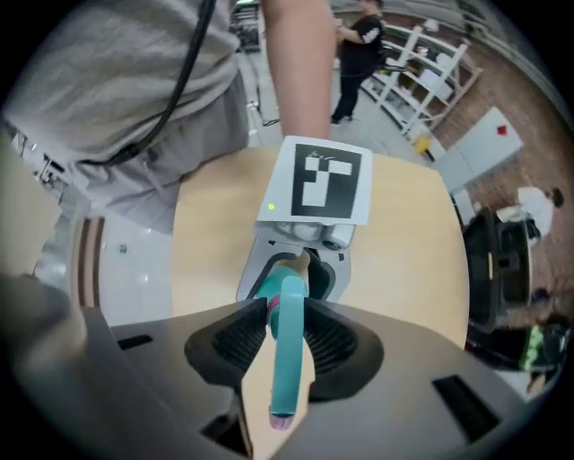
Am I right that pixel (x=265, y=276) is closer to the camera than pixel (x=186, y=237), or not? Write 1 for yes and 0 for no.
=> 1
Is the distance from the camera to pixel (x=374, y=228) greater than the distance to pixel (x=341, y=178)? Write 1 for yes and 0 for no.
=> 1
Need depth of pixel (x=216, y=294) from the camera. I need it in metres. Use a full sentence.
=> From where the picture was taken, pixel (x=216, y=294) is about 0.243 metres away.
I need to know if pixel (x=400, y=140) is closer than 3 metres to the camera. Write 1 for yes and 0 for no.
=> 1
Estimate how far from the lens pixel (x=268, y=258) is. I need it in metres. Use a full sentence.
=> From where the picture was taken, pixel (x=268, y=258) is about 0.147 metres away.
